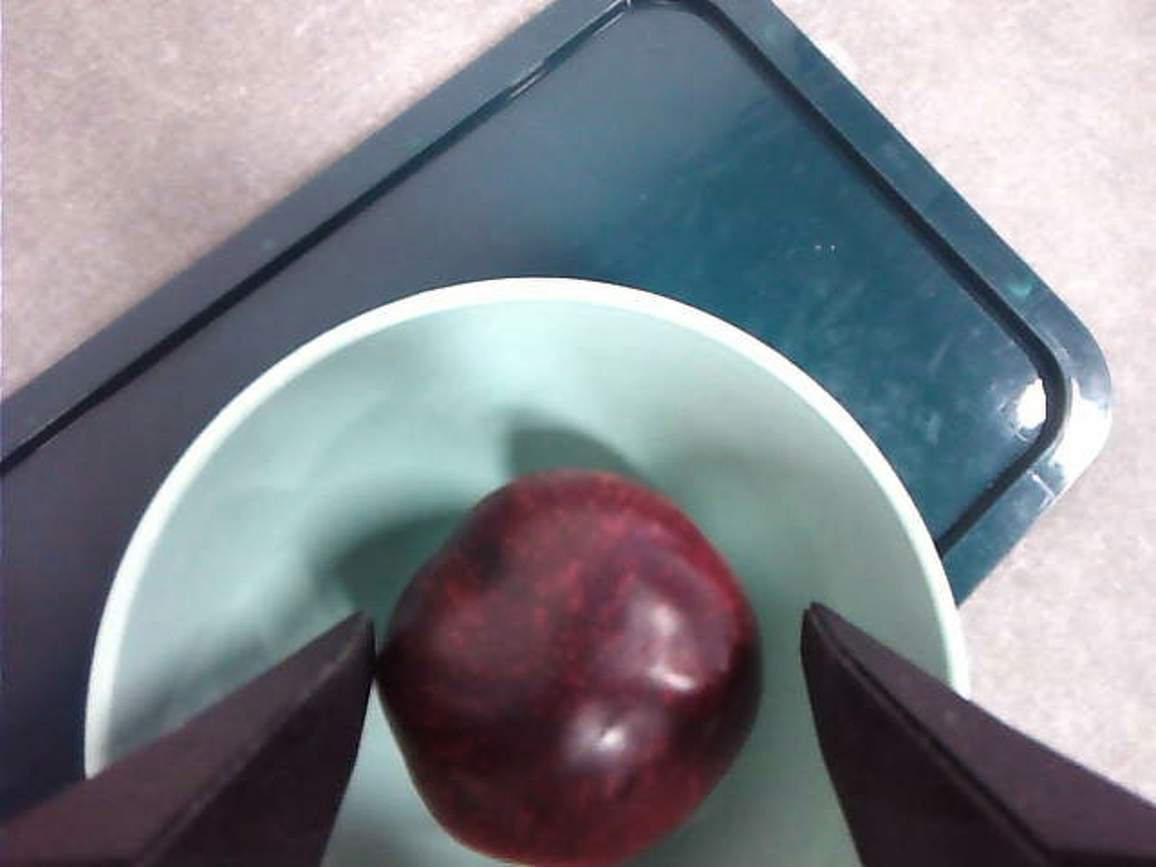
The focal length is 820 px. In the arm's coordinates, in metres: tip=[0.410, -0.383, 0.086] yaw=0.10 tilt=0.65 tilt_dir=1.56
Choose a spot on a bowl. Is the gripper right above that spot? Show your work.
Bowl: at (295, 519)
Spot straight below the gripper: (598, 631)
Gap right in the image ≈ -0.051 m
Gap up in the image ≈ 0.020 m
Image right, in the arm's axes = (cos(yaw), sin(yaw)) = (cos(0.10), sin(0.10)) = (0.995, 0.100)
Image up, in the arm's axes = (-sin(yaw), cos(yaw)) = (-0.100, 0.995)
Move = gap right × image right + gap up × image up = -0.051 × (0.995, 0.100) + 0.020 × (-0.100, 0.995) = (-0.053, 0.015) m
Goal = tip + move = (0.410, -0.383) + (-0.053, 0.015) = (0.357, -0.368) m
Distance to move = √((-0.053)² + 0.015²) = 0.055 m
Lined up (within 0.02 m)? 0.055 ≥ 0.02, so no
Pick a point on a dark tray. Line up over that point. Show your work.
Dark tray: at (676, 149)
Spot straight below the gripper: (598, 631)
Gap right in the image ≈ 0.024 m
Gap up in the image ≈ 0.115 m
Image right, in the arm's axes = (cos(yaw), sin(yaw)) = (cos(0.10), sin(0.10)) = (0.995, 0.100)
Image up, in the arm's axes = (-sin(yaw), cos(yaw)) = (-0.100, 0.995)
Move = gap right × image right + gap up × image up = 0.024 × (0.995, 0.100) + 0.115 × (-0.100, 0.995) = (0.012, 0.117) m
Goal = tip + move = (0.410, -0.383) + (0.012, 0.117) = (0.422, -0.266) m
Distance to move = √(0.012² + 0.117²) = 0.118 m
Lined up already (within 0.02 m)? 0.118 ≥ 0.02, so no
